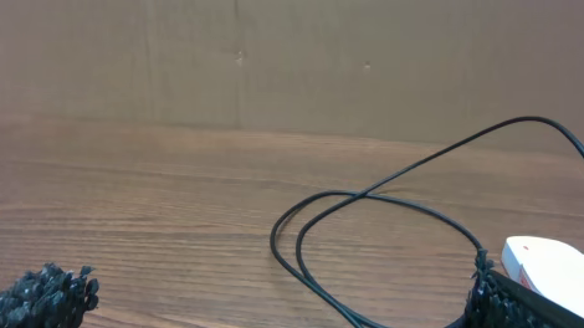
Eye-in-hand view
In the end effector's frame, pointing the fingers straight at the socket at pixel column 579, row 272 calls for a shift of 21.1 centimeters to the right and 12.8 centimeters down.
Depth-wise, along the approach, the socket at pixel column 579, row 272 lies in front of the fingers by 14.6 centimeters.
